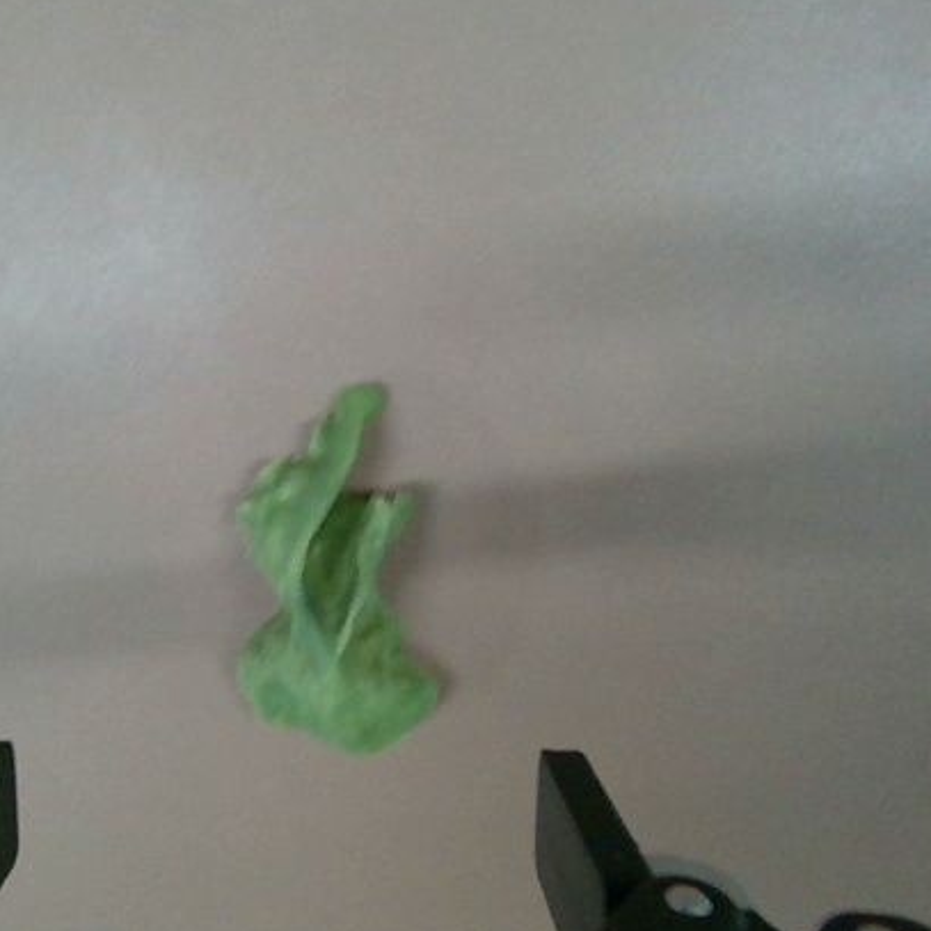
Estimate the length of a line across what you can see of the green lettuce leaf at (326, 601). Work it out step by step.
Actual size: about 10.5 cm
Endpoints: (306, 452), (347, 749)
Size in the image = sqrt((347 - 306)^2 + (749 - 452)^2) = 300 px
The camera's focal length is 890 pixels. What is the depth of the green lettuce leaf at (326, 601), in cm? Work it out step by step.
Distance = focal length * actual size / size in the image = 890 * 10.5 / 300 = 31.1 cm
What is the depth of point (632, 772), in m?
0.34
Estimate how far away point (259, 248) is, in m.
0.30
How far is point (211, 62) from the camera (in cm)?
29.3
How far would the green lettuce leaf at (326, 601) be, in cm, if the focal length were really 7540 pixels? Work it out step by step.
Distance = focal length * actual size / size in the image = 7540 * 10.5 / 300 = 263.9 cm
